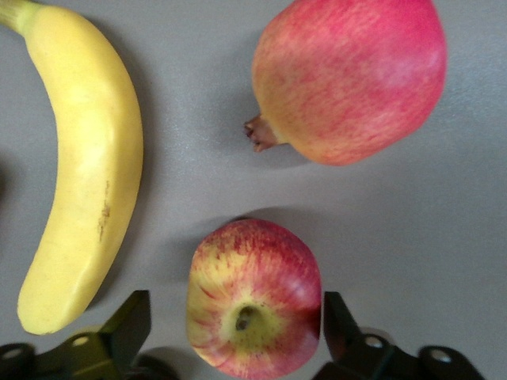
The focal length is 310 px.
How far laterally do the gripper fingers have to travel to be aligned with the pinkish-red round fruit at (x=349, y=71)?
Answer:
0.041 m right
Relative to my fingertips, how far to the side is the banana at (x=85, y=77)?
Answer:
0.069 m left
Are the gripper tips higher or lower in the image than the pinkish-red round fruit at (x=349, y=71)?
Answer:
Lower
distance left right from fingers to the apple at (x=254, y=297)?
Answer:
0.010 m right
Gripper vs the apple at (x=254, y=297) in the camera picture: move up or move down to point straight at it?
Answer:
Up
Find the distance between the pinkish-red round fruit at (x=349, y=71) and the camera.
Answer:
0.101 m
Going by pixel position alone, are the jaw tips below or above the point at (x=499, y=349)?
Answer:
Above
